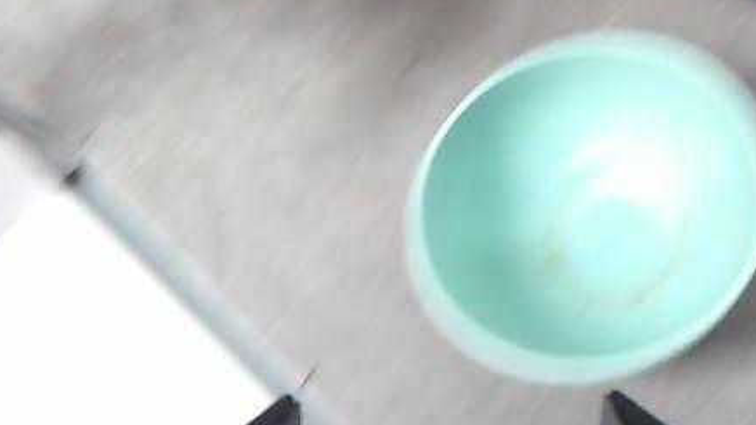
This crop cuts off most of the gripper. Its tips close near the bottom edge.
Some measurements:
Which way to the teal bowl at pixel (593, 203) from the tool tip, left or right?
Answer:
Right.
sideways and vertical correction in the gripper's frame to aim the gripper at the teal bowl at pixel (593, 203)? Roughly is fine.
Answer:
You'd move 6 cm right and 3 cm down.
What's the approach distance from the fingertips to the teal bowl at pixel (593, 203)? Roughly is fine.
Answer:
Around 19 cm forward.
